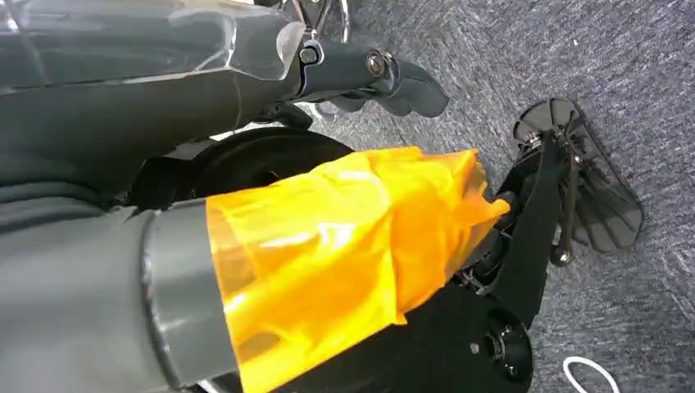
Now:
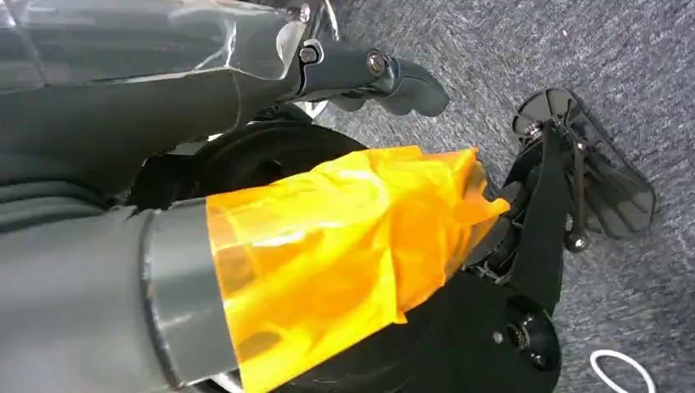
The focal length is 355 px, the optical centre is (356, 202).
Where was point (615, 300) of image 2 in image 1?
[593, 311]
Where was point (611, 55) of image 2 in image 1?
[619, 70]
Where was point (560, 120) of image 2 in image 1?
[560, 131]
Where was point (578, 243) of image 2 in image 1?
[563, 258]
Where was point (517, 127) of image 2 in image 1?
[518, 133]
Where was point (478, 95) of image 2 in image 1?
[482, 96]
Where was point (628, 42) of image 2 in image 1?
[636, 59]
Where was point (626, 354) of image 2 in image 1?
[598, 362]
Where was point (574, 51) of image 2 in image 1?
[583, 63]
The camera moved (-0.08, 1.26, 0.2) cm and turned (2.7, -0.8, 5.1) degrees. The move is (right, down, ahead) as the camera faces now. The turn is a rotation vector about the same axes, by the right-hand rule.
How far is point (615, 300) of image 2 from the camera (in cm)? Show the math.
In image 1: (593, 311)
Lens distortion: small
With the camera's turn undone = (593, 311) rotated by (-2.7, 0.8, -5.1) degrees = (613, 308)
Disparity in y = 308 − 300 = 8 px, too small to triangulate
Depth by eye ≈ 55.2 cm
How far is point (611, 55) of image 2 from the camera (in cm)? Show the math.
In image 1: (619, 70)
Lens distortion: small
With the camera's turn undone = (619, 70) rotated by (-2.7, 0.8, -5.1) degrees = (610, 65)
Disparity in y = 65 − 55 = 10 px
Pixels from centre = 65 − 202 = -137 px
Depth = (focal length × move down − pixels from centre × move ahead) / disparity = (355 × 1.26 − (-137) × 0.2) / 10 = (447.3 − (-27.4)) / 10 = 474.7 / 10 = 47.5 cm
